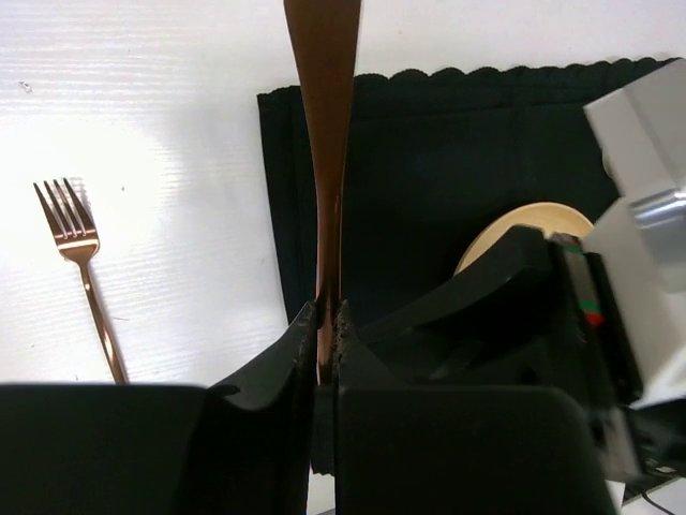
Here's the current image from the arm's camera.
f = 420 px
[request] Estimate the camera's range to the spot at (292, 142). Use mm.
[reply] The depth is 327mm.
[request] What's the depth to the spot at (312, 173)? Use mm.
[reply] I'd say 334mm.
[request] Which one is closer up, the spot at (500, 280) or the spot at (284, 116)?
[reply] The spot at (500, 280) is closer.
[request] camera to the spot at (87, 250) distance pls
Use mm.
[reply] 300mm or so.
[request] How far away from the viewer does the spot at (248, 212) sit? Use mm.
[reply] Estimated at 335mm.
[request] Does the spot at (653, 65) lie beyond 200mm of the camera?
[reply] Yes
